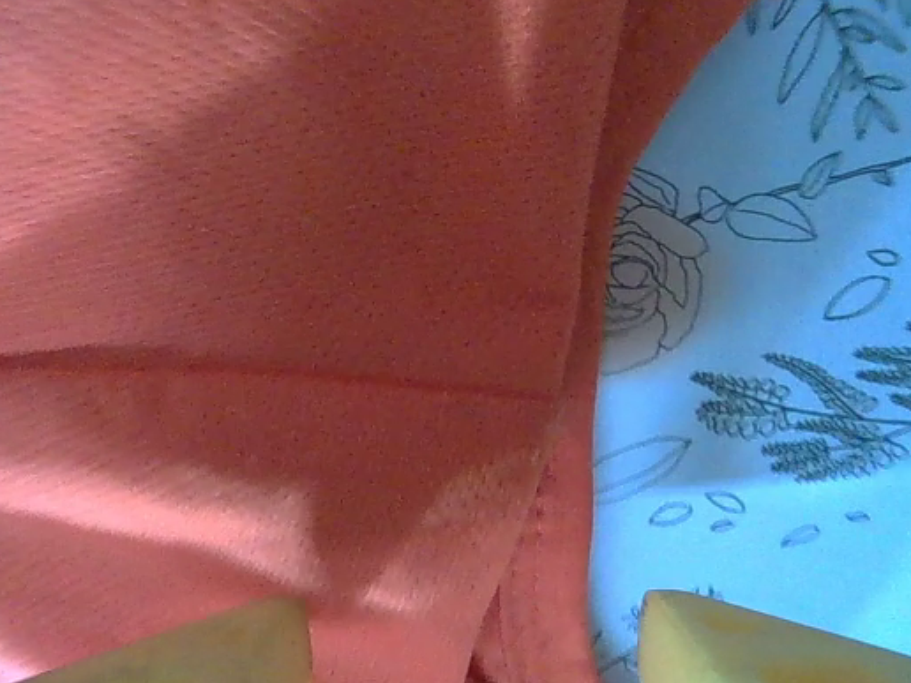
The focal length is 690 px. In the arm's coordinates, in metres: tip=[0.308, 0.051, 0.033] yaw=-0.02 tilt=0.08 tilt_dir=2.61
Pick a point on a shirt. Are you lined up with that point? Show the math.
Shirt: at (249, 207)
Spot straight below the gripper: (475, 613)
Offset right in the picture ≈ -0.026 m
Offset up in the picture ≈ 0.055 m
Picture right, in the arm's axes = (cos(yaw), sin(yaw)) = (cos(-0.02), sin(-0.02)) = (1.000, -0.020)
Picture up, in the arm's axes = (-sin(yaw), cos(yaw)) = (0.020, 1.000)
Move = offset right × picture right + offset up × picture up = -0.026 × (1.000, -0.020) + 0.055 × (0.020, 1.000) = (-0.025, 0.056) m
New position = tip + move = (0.308, 0.051) + (-0.025, 0.056) = (0.283, 0.107) m
Distance to move = √((-0.025)² + 0.056²) = 0.061 m
Lined up (within 0.02 m)? 0.061 ≥ 0.02, so no
